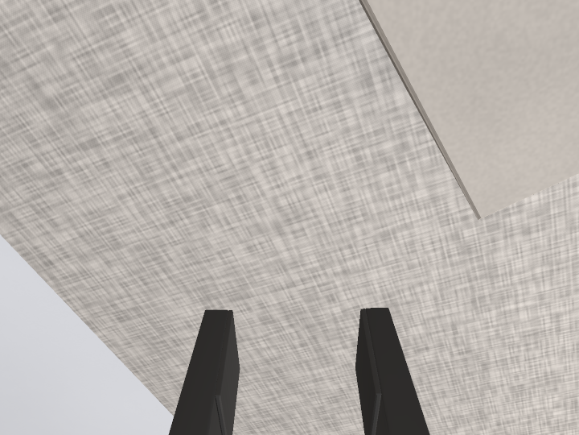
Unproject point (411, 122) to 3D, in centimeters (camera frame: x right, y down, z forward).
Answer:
(3.7, -2.8, 13.7)

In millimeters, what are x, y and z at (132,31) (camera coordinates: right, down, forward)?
(-43, -50, 123)

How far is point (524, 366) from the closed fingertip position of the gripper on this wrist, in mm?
143

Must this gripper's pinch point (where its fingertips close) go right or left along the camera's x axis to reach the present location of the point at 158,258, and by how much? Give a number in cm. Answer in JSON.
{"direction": "left", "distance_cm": 5.1}

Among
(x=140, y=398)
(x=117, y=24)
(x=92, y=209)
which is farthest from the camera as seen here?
(x=140, y=398)

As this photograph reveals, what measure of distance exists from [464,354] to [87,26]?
188 millimetres

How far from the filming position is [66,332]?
0.20 meters

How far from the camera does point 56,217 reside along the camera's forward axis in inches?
6.29

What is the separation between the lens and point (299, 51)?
0.12 meters

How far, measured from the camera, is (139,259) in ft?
0.56

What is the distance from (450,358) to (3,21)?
0.20 metres

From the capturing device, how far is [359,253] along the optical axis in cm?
16.7

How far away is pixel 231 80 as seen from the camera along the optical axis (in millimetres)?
131

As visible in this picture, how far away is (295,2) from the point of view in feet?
0.39

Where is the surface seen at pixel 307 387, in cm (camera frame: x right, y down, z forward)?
(0.9, 8.0, 21.5)

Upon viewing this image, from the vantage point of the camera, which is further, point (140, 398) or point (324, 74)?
point (140, 398)

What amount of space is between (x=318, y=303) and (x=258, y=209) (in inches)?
1.99

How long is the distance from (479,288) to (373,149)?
7.6 centimetres

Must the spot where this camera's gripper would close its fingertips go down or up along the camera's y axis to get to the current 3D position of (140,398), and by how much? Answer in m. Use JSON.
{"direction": "down", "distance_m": 0.060}

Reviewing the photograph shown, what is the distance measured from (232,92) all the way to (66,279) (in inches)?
4.04

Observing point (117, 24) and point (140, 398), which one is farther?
point (140, 398)

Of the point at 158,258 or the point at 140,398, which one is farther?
the point at 140,398

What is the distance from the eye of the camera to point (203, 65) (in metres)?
0.13

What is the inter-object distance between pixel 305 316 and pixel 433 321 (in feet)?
0.17

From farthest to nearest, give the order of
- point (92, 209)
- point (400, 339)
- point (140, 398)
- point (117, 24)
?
point (140, 398) > point (400, 339) > point (92, 209) > point (117, 24)

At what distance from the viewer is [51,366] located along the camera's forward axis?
21.3 centimetres

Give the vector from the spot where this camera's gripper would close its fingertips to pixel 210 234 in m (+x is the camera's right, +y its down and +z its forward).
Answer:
(-0.030, -0.023, 0.053)
